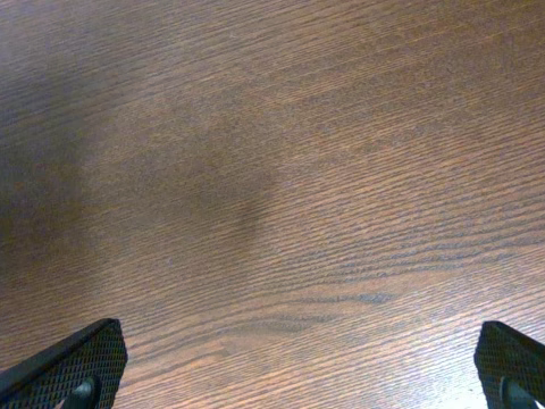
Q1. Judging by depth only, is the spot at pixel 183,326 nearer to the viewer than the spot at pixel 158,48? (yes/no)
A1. Yes

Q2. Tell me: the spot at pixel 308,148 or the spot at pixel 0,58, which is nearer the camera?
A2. The spot at pixel 308,148

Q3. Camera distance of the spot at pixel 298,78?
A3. 239 millimetres

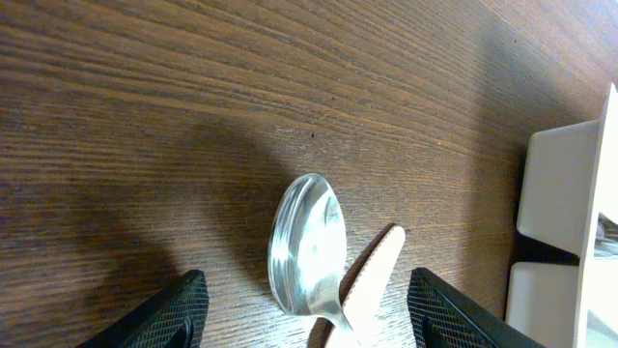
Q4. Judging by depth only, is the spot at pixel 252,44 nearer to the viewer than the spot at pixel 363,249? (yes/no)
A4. Yes

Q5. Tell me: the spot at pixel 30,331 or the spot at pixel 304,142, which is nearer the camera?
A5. The spot at pixel 30,331

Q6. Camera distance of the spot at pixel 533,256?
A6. 259 millimetres

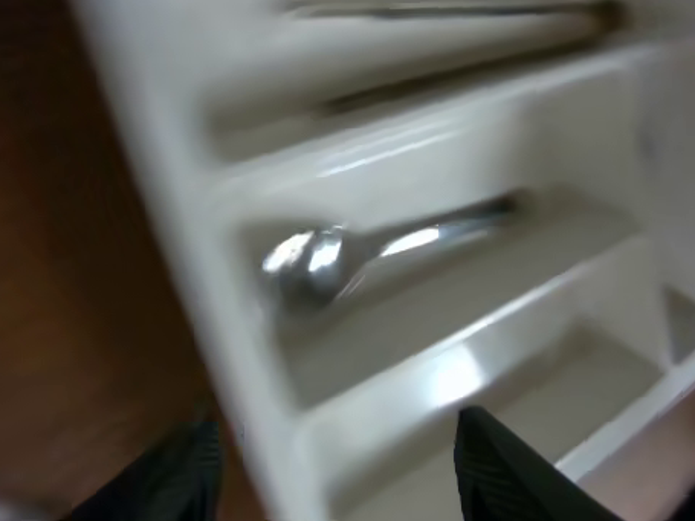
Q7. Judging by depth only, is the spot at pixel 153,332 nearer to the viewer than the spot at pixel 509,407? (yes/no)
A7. Yes

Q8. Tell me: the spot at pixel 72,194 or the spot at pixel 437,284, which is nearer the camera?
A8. The spot at pixel 72,194

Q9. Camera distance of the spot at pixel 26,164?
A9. 188 millimetres

